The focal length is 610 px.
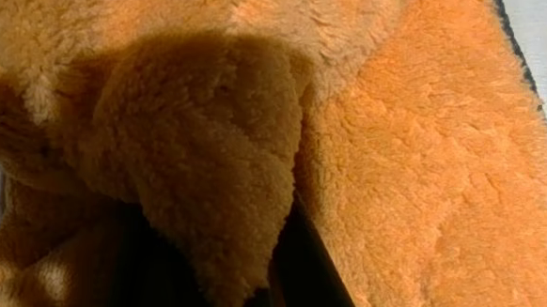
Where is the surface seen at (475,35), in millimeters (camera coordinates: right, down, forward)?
(41, -25, 140)

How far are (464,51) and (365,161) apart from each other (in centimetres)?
3.2

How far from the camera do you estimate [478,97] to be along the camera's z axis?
0.14 metres

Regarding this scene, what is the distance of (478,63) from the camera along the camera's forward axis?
0.14m

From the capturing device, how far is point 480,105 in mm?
136

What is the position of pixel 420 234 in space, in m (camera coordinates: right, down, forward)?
(0.028, 0.016, 0.129)

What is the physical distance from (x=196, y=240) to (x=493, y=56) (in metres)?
0.08

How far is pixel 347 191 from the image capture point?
129 millimetres

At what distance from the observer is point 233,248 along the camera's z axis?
0.304 feet

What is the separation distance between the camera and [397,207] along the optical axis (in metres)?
0.13

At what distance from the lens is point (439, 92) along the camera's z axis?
5.30 inches

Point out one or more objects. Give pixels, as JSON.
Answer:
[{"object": "cloth", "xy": [210, 107]}]

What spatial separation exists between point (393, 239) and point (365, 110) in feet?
0.09

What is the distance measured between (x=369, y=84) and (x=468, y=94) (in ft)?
0.07

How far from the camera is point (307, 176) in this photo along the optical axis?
0.13 metres
